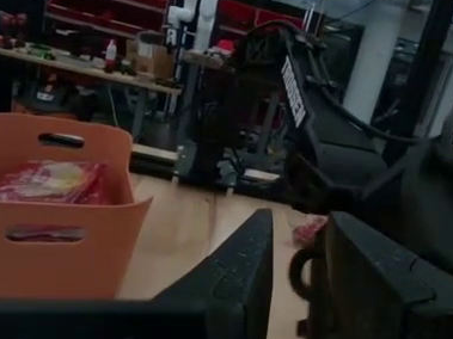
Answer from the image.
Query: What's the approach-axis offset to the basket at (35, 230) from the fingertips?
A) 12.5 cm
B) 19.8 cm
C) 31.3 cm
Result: B
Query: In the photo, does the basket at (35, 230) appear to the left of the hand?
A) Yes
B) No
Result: A
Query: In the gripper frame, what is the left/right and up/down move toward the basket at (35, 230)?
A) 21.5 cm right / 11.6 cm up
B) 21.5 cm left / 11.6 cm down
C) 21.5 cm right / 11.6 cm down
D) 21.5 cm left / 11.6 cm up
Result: B
